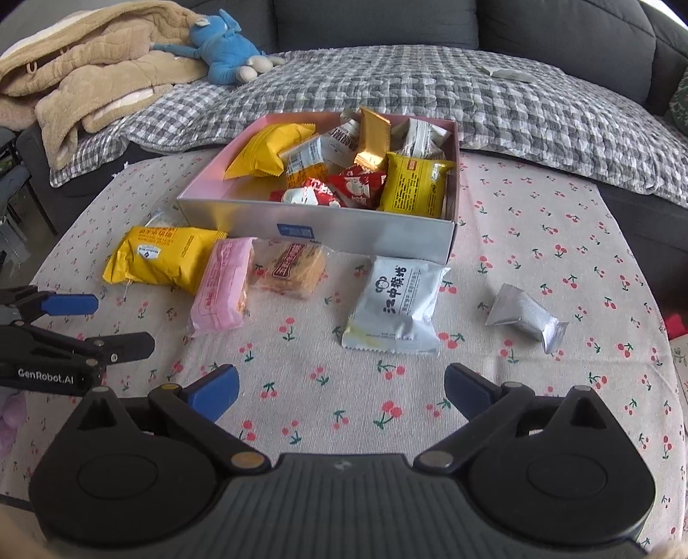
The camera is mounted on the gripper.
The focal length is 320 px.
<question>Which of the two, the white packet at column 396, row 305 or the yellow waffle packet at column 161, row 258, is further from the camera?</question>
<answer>the yellow waffle packet</answer>
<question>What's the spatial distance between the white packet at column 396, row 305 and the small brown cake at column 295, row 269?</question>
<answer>7.6cm</answer>
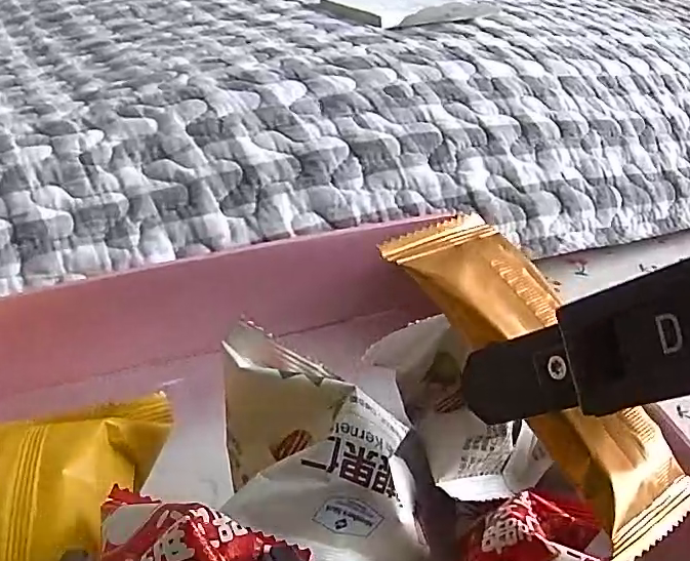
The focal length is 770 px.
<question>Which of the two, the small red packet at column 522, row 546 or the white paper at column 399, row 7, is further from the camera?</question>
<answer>the white paper</answer>
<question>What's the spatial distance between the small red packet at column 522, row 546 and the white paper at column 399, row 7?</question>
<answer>37.8cm</answer>
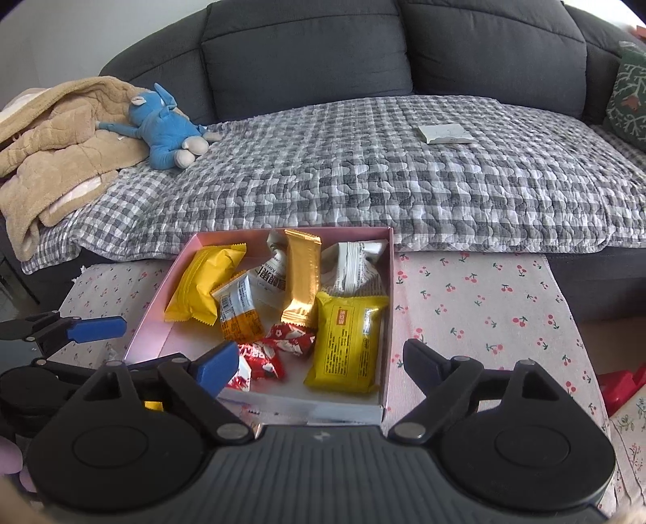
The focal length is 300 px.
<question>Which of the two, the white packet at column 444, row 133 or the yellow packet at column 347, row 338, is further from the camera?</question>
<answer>the white packet</answer>
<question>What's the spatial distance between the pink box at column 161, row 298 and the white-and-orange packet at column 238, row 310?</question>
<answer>10.2cm</answer>
